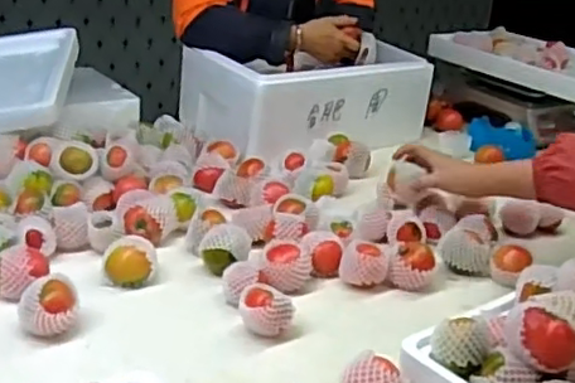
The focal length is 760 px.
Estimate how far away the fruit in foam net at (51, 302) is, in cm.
90.8
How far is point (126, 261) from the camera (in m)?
0.999
